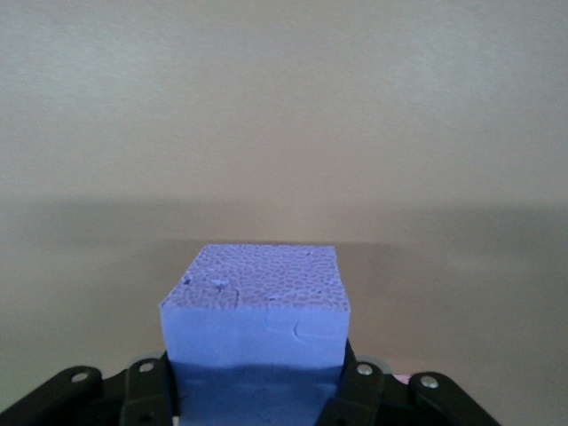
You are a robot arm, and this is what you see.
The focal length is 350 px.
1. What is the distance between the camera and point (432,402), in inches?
~3.8 in
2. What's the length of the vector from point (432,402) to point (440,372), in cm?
~15.1 cm
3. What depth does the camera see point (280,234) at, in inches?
~8.3 in
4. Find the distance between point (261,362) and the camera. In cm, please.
~11.0 cm
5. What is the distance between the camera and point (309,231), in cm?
~20.9 cm
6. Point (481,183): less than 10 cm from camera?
no
